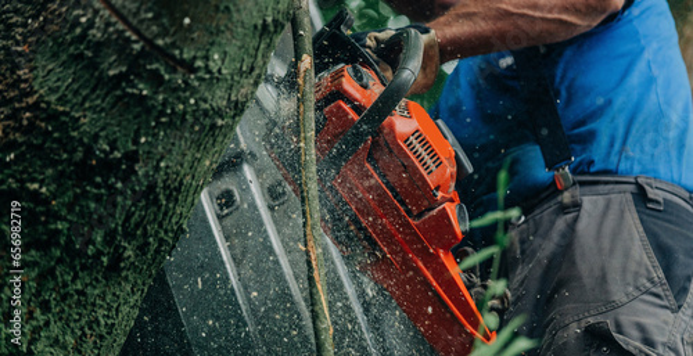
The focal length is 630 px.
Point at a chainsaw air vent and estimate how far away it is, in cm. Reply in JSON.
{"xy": [423, 151], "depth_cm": 72.6}
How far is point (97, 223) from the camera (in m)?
0.40
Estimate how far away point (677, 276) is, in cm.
74.8
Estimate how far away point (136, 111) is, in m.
0.38
